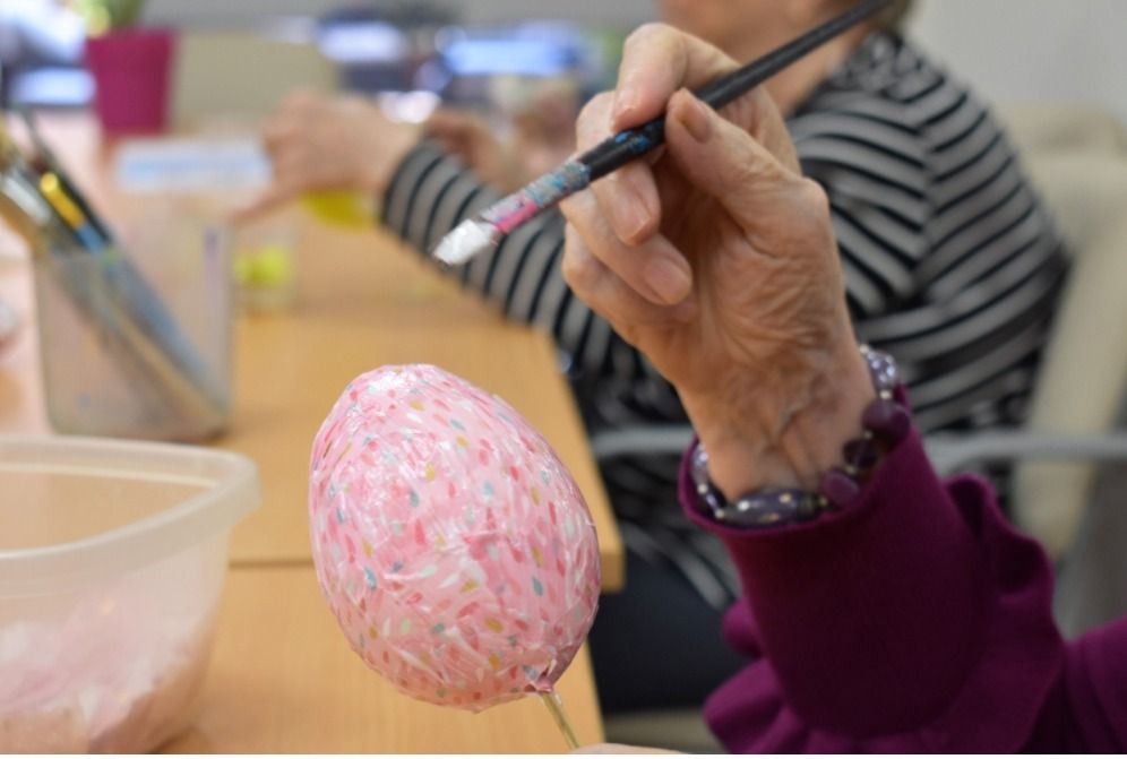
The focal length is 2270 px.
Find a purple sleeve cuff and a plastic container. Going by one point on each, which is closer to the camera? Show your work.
Purple sleeve cuff: at (889, 623), depth ≈ 80.0 cm
Plastic container: at (138, 333), depth ≈ 93.7 cm
Comparison: 80.0 < 93.7
Closer to the camera: purple sleeve cuff
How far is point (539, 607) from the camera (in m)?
0.634
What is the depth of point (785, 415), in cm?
81.5
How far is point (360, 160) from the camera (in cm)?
124.2
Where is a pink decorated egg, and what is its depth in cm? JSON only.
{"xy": [448, 538], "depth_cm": 62.9}
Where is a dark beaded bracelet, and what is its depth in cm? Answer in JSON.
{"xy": [835, 481], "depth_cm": 79.9}
